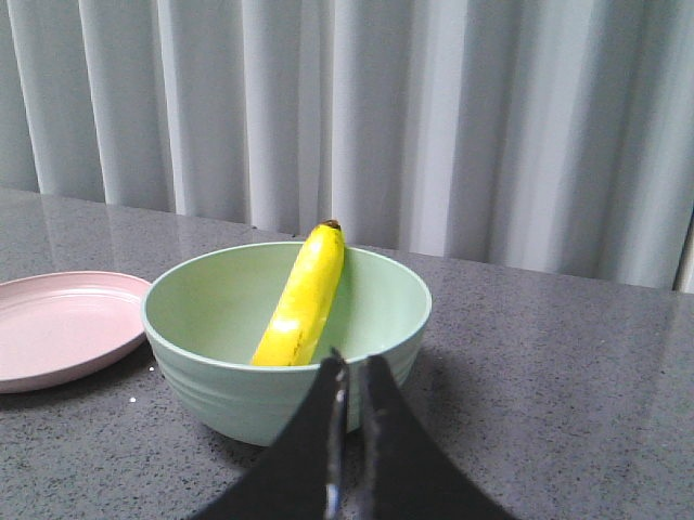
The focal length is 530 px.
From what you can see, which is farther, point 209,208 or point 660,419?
point 209,208

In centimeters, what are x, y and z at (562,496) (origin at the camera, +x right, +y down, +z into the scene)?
(13.0, 15.3, 33.0)

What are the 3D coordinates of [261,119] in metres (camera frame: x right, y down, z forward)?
(-0.125, -0.181, 0.746)

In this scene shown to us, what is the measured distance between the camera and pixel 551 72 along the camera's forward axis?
60.8 centimetres

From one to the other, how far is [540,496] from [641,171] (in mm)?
438

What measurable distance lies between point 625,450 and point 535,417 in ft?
0.20

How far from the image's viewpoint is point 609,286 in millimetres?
635

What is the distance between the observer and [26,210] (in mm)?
863

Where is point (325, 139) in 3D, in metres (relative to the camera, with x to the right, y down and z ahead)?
(-0.035, -0.153, 0.739)

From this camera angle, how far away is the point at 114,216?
85.0 cm

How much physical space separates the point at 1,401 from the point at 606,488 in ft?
1.40

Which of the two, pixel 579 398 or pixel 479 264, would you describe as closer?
pixel 579 398

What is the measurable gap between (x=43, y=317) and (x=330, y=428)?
1.713 feet

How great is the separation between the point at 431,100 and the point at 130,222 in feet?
1.59

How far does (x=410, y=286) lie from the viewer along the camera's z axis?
401mm

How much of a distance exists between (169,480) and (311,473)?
11.82 inches

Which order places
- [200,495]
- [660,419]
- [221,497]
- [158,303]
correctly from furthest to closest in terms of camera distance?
[660,419]
[158,303]
[200,495]
[221,497]

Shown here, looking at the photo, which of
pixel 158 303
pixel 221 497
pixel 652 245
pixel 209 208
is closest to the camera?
pixel 221 497

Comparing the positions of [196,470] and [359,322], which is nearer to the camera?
[196,470]

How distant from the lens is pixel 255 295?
453 mm

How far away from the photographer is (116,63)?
0.82 meters

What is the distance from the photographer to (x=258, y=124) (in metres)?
0.75

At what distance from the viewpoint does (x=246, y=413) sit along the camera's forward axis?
30.0cm
